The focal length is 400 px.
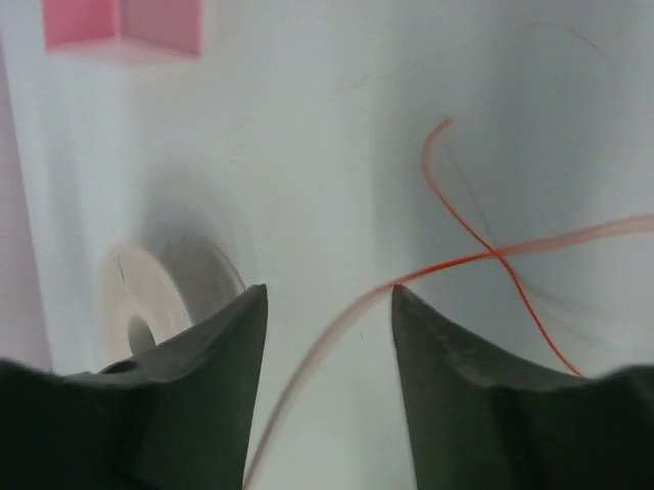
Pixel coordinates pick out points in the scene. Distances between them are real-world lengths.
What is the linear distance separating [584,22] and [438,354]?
8.01 inches

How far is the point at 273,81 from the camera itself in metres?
0.323

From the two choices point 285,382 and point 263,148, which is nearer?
point 263,148

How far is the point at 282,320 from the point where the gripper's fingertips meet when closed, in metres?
0.217

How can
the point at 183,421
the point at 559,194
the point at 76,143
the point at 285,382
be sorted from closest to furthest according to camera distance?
1. the point at 183,421
2. the point at 559,194
3. the point at 285,382
4. the point at 76,143

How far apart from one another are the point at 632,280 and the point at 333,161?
198 millimetres

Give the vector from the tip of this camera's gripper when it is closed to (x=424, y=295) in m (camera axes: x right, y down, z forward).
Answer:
(0.064, 0.016, 0.121)

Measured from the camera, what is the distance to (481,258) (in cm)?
24.4

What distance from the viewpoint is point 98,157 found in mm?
524

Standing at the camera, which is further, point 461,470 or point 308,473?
point 308,473

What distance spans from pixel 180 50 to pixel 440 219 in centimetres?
28.1

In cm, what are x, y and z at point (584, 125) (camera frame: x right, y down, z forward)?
(12.9, -6.3, 20.2)

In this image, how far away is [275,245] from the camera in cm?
34.8

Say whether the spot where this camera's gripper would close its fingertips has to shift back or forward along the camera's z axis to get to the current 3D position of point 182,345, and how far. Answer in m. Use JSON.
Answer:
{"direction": "back", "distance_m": 0.061}

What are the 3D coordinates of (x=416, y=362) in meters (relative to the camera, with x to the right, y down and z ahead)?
(0.022, 0.029, 0.101)

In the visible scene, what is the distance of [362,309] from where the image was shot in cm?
30.3

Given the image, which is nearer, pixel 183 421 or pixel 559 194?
pixel 183 421

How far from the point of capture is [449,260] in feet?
0.842

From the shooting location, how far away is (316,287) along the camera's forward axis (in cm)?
32.7

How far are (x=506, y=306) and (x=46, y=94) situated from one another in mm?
697

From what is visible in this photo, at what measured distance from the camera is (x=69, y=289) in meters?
0.648

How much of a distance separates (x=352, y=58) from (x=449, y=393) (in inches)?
10.17

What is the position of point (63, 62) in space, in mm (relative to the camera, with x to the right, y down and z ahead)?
(-370, -256, 546)

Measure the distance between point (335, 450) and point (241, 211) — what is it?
227 mm

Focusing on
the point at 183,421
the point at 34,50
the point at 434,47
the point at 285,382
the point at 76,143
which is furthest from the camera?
the point at 34,50

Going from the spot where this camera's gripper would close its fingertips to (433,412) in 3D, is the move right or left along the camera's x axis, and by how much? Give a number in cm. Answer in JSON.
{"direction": "right", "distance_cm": 2.3}

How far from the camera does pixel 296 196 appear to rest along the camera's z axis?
0.325m
